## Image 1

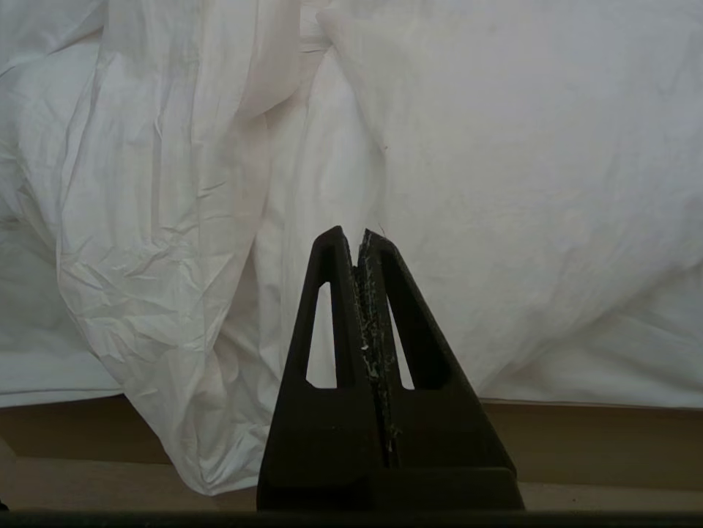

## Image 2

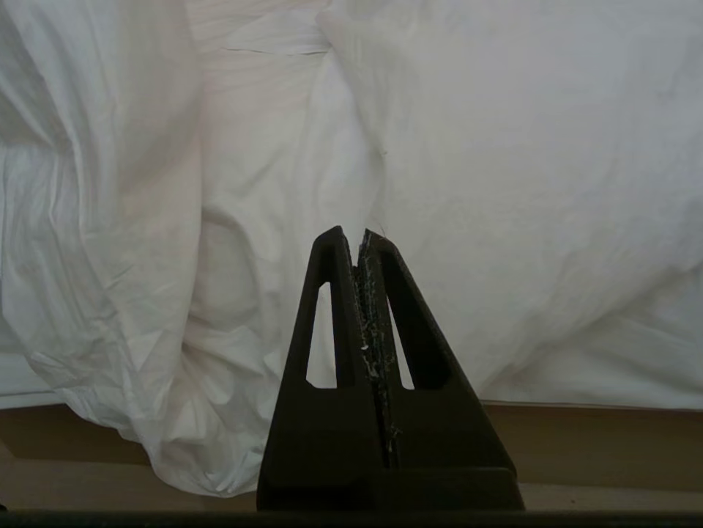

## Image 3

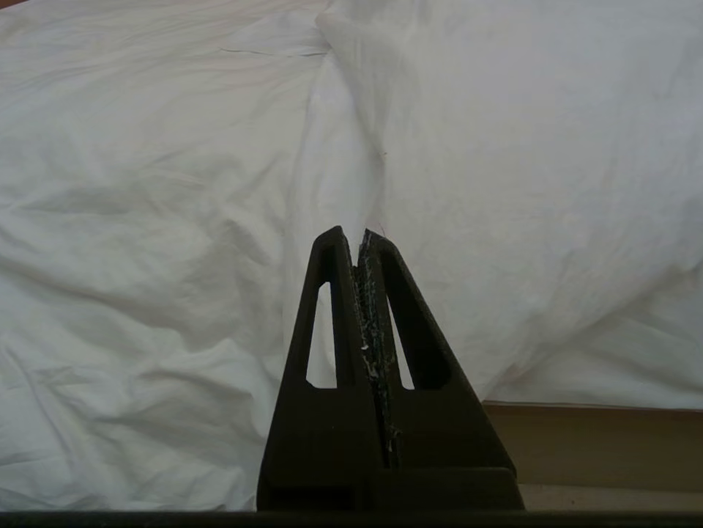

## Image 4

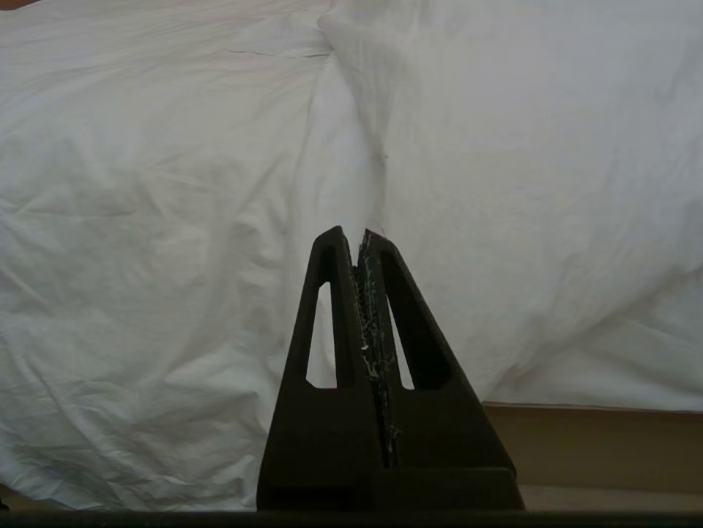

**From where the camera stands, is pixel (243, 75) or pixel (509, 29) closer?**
Pixel (509, 29)

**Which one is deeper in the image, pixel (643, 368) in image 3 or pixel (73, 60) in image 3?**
Pixel (73, 60) in image 3

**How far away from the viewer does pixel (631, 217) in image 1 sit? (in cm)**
About 35.3 cm

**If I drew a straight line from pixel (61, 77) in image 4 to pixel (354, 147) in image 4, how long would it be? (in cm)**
About 35.0 cm

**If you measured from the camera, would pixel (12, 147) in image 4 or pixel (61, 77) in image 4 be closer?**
Pixel (12, 147) in image 4

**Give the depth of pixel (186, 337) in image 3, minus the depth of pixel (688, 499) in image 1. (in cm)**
-29.9 cm

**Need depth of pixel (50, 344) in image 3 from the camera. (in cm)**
About 43.4 cm

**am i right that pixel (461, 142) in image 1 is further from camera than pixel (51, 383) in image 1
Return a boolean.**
False

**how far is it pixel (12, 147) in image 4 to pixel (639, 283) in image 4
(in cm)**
About 55.1 cm

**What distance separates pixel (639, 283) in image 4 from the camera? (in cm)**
About 37.4 cm

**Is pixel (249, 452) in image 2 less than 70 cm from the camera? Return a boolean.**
True

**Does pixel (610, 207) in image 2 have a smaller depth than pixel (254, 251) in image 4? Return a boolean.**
True

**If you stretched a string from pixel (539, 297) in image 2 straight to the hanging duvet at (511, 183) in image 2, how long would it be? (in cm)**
About 8.6 cm

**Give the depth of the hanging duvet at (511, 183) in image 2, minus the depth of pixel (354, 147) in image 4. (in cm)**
-5.7 cm

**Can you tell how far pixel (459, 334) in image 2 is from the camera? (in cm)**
About 35.8 cm

